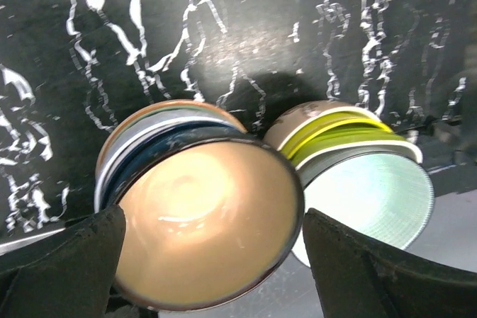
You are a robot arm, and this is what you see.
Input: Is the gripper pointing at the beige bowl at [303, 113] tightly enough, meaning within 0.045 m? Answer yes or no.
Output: no
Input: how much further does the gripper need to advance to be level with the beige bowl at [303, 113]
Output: 11 cm
